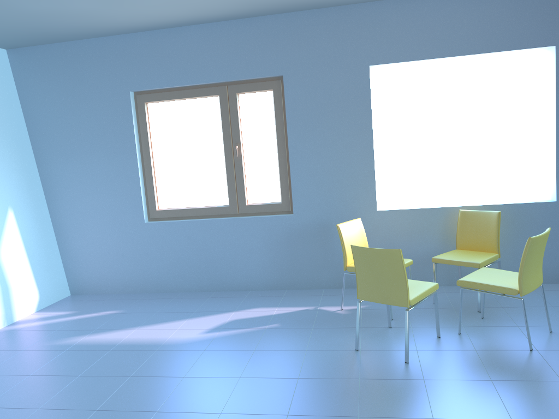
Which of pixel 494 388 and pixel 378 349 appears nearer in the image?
pixel 494 388

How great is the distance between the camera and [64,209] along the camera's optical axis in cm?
488

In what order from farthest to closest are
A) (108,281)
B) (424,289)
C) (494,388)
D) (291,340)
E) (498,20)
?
(108,281), (498,20), (291,340), (424,289), (494,388)

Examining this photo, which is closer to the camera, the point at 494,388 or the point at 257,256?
the point at 494,388

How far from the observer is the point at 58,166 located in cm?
482

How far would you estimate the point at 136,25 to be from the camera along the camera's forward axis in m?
4.27

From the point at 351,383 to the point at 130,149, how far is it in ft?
10.2

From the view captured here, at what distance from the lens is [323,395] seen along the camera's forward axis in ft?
8.56

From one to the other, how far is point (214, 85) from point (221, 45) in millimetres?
372

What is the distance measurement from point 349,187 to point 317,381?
2.02m

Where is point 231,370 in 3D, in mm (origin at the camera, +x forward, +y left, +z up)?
(2995, 299, -995)

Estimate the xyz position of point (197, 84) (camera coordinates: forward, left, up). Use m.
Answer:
(4.51, 0.76, 1.16)

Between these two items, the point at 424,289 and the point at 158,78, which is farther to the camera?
the point at 158,78

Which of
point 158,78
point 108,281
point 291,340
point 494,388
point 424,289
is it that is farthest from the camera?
point 108,281

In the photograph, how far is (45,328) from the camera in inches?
159

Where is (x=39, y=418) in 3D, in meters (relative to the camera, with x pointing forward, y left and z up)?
(2.60, 1.29, -1.12)

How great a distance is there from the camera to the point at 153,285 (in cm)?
482

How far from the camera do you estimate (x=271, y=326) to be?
3.68 meters

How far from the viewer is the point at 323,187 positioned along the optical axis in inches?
173

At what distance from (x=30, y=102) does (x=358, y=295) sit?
3.76m

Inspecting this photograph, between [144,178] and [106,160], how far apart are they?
0.41m

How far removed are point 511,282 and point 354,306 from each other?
1284 millimetres

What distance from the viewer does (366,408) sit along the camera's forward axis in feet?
8.03
